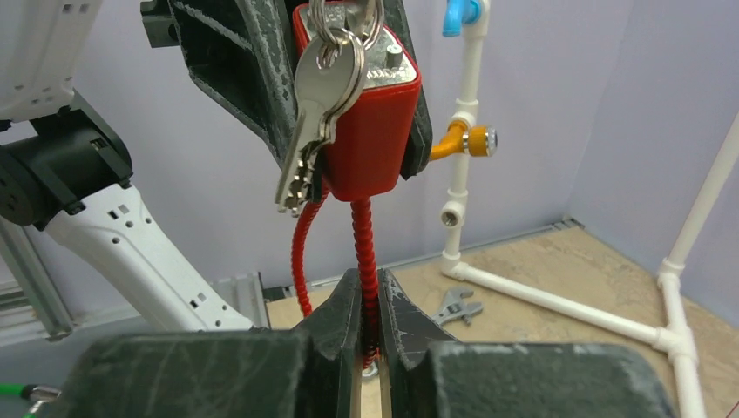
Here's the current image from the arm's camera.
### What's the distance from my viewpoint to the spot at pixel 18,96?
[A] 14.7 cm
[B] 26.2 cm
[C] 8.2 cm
B

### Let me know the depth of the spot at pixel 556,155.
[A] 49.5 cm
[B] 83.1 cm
B

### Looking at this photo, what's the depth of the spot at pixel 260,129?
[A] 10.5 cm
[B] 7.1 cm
A

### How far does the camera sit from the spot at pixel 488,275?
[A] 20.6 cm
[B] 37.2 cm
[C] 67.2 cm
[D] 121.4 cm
C

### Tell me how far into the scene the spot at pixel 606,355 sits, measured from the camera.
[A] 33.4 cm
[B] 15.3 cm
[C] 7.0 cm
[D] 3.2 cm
D

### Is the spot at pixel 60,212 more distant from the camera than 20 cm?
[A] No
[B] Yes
B

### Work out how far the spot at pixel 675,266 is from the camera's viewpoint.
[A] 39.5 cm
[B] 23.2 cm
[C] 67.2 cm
C

